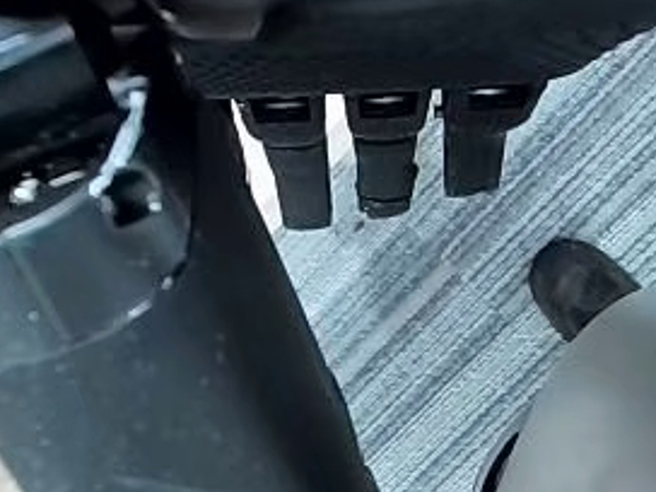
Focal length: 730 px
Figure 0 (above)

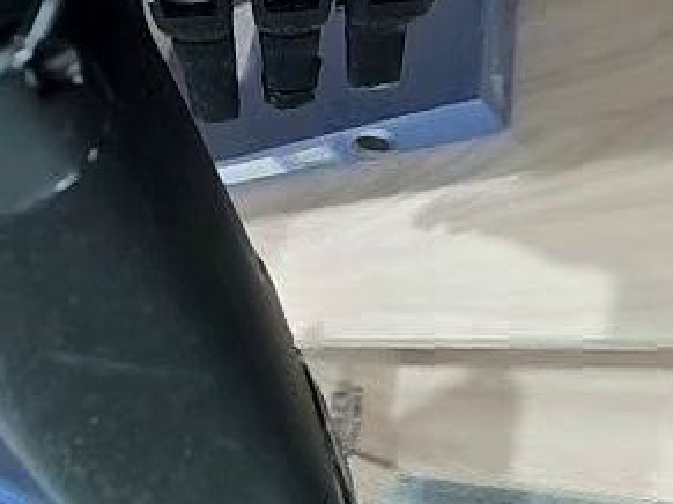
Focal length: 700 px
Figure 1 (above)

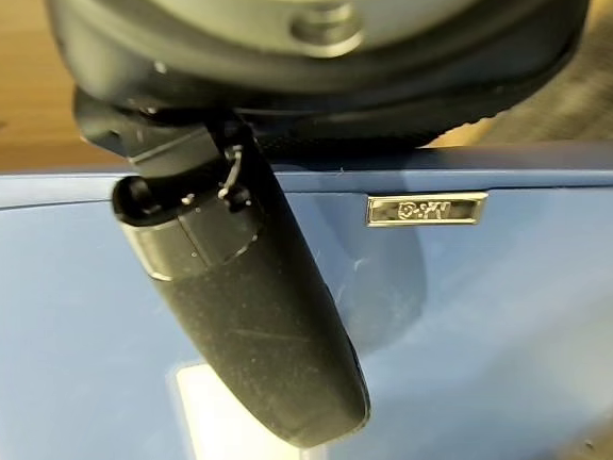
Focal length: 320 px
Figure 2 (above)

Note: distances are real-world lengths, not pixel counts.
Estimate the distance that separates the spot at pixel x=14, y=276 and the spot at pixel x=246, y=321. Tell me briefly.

Somewhere around 8.3 centimeters.

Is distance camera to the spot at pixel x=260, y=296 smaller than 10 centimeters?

yes

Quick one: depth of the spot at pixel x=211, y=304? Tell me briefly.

The depth is 6.1 centimeters.

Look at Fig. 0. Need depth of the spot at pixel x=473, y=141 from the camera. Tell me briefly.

13.0 centimeters, roughly.

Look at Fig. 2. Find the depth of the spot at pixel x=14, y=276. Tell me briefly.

That's 9.6 centimeters.

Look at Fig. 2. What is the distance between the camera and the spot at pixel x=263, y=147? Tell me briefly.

It's 8.8 centimeters away.

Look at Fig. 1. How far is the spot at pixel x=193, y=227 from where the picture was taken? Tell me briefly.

Somewhere near 6.9 centimeters.

